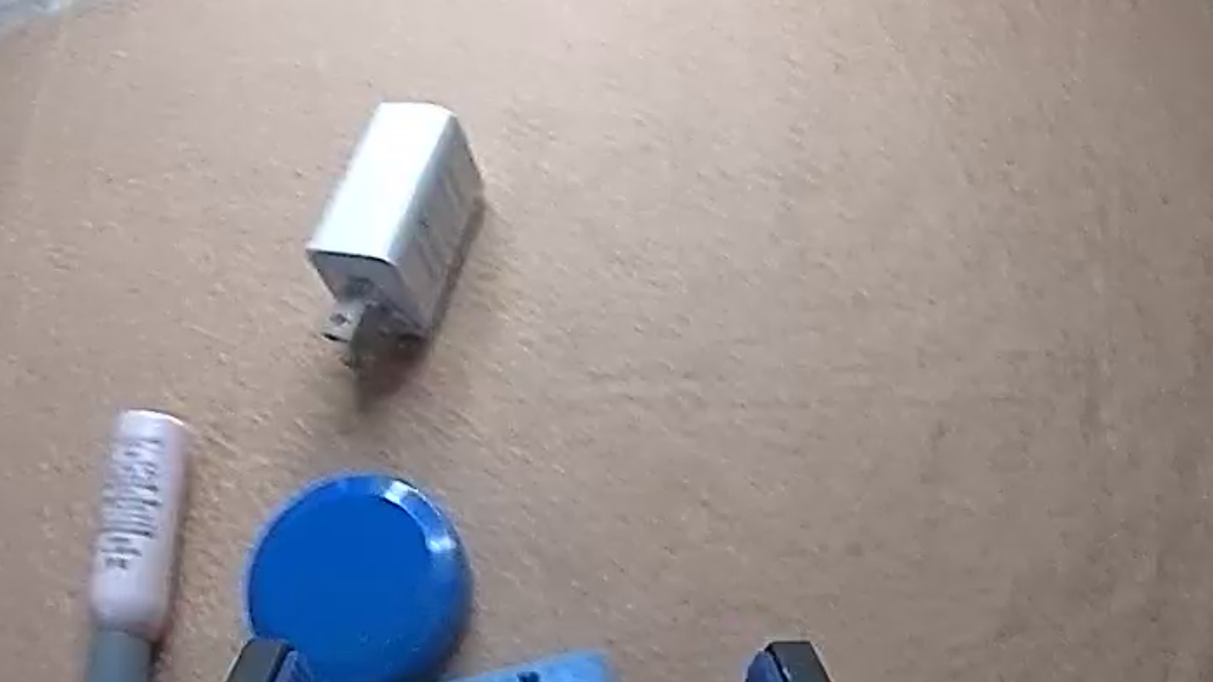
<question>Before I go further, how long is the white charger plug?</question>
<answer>Approx. 2.6in.</answer>
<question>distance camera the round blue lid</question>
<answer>Approx. 9.0in.</answer>
